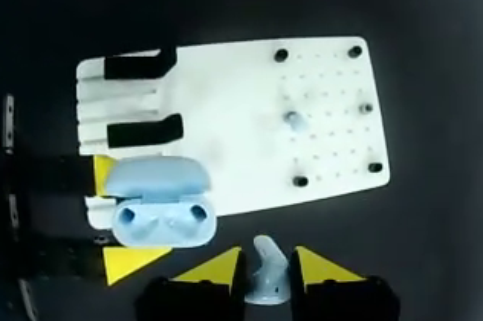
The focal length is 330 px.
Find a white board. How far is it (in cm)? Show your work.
Position in the image: (233, 95)
Edge pixels: (220, 44), (241, 211)
Size in pixels = sqrt((241 - 220)^2 + (211 - 44)^2) = 168 px
True size: about 15.8 cm
Distance from the camera = focal length * true size / size in pixels = 330 * 15.8 / 168 = 31.0 cm
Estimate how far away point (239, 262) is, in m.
0.102
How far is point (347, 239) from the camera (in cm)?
31.2
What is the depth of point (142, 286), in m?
0.260
